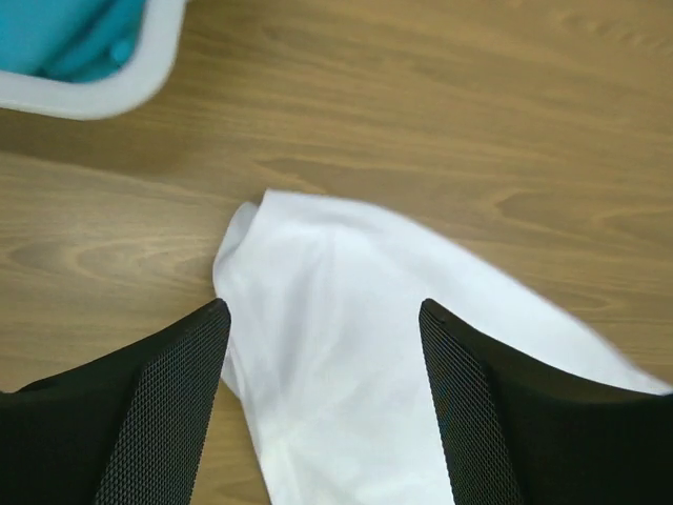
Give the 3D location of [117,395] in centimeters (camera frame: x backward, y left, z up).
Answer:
(-7.6, 4.2, -2.6)

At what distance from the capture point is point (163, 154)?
0.26m

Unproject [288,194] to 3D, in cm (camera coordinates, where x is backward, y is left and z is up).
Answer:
(-27.9, 3.4, 4.3)

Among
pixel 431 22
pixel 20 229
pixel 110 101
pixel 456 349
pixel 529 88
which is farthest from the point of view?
pixel 529 88

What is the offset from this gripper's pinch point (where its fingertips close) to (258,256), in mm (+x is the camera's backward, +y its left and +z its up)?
(-127, 48, 20)

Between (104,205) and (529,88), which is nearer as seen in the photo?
(104,205)

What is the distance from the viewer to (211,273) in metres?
0.27

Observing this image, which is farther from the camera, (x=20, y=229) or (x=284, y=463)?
(x=284, y=463)

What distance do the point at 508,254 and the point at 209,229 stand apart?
228 mm

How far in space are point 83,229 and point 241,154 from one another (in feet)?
0.35

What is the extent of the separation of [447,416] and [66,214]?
24.6 centimetres

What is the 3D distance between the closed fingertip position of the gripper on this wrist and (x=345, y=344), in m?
0.15

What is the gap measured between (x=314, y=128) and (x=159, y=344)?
0.719ft

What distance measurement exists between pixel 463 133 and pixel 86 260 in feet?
0.91

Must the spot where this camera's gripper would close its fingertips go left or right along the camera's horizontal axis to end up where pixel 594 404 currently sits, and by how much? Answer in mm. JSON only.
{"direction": "right", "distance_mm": 37}

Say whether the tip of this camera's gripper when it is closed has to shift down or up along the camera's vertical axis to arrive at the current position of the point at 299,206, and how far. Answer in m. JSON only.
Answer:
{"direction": "up", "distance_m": 0.053}

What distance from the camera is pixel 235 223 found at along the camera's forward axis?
10.72 inches

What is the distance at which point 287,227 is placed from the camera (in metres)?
0.28

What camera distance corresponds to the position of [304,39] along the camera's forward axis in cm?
28.6

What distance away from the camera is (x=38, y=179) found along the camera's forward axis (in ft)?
0.80

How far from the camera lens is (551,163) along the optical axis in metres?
0.34

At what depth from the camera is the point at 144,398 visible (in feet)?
0.28

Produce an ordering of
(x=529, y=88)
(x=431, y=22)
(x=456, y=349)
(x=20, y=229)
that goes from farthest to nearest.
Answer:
(x=529, y=88) > (x=431, y=22) > (x=20, y=229) > (x=456, y=349)

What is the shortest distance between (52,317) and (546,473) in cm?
27.3

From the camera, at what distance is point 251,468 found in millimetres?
274

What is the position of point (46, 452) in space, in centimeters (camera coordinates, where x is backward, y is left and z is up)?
(-5.9, 4.2, -2.8)

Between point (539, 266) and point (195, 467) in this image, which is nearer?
point (195, 467)
